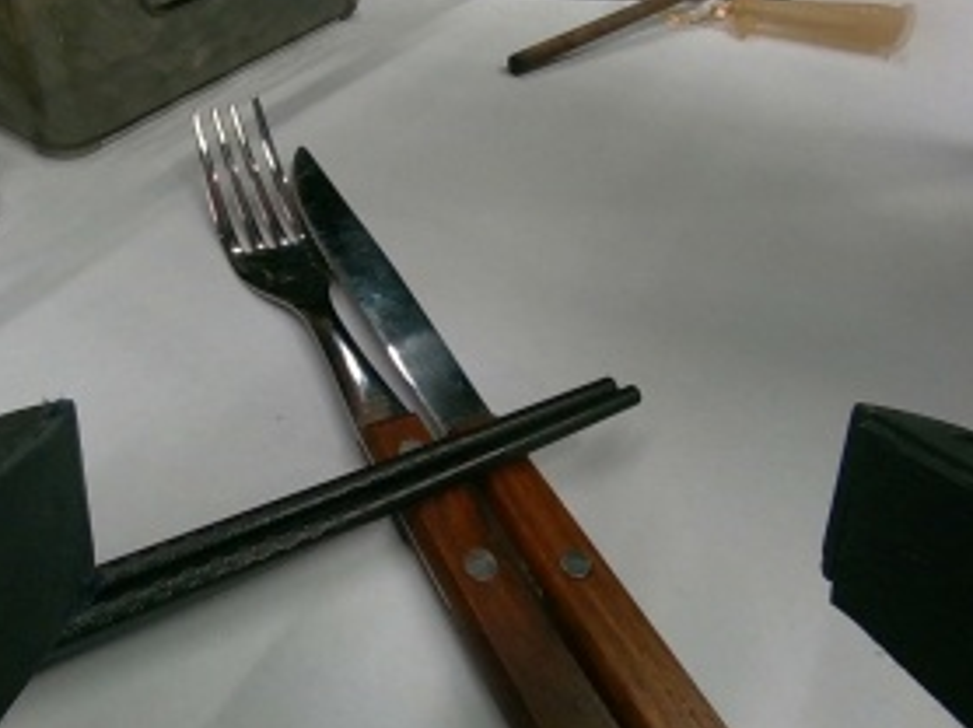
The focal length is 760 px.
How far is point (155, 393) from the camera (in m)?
0.166
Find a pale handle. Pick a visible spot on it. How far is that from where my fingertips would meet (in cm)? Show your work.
Where the fingertips would meet: pixel (453, 428), depth ≈ 11.4 cm
Pale handle: pixel (855, 26), depth ≈ 34.0 cm
Ahead = object depth - fingertip depth = 34.0 - 11.4 = 22.6 cm
Right of the fingertips ≈ 20.1 cm
Down from the fingertips ≈ -16.6 cm
Total distance = √(ahead² + right² + down²) = √(22.6² + 20.1² + (-16.6)²) = 34.5 cm
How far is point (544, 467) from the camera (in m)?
0.168
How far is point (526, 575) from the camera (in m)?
0.140
